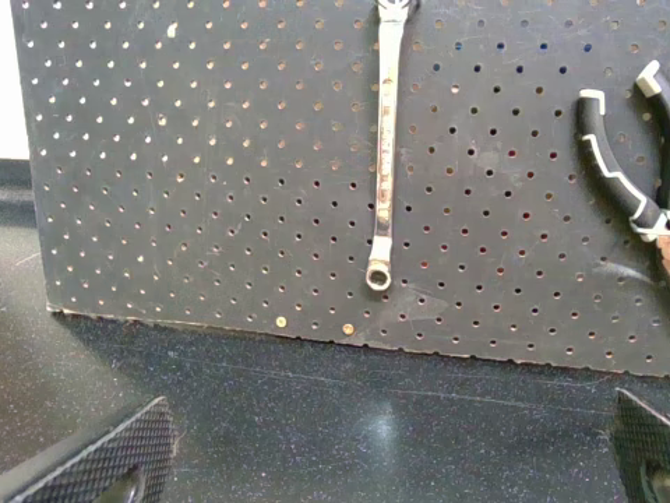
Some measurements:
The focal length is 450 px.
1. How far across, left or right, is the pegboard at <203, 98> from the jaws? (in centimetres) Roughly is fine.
Best guess: 14 centimetres left.
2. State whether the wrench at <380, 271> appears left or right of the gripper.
The wrench at <380, 271>? left.
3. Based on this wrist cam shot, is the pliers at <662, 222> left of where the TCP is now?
Nope.
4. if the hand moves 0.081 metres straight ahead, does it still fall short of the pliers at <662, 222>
Yep.
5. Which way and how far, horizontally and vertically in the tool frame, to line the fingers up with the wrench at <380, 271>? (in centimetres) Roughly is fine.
The in-plane displacement from the gripper axis to the wrench at <380, 271> amounts to 1 centimetre left and 8 centimetres down.
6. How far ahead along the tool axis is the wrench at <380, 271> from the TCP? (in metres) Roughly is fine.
Close to 0.21 metres.
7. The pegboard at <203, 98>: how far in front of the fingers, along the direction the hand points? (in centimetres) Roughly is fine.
Looks like 25 centimetres.
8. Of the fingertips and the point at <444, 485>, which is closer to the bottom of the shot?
The point at <444, 485> is closer to the bottom edge than the fingertips.
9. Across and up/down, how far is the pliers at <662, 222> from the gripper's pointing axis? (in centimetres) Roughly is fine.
It's 16 centimetres right and 3 centimetres down in the gripper's frame.
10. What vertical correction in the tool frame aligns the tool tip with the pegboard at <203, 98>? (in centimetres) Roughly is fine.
It's 3 centimetres up in the gripper's frame.
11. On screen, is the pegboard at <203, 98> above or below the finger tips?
The pegboard at <203, 98> appears above the finger tips in the image.
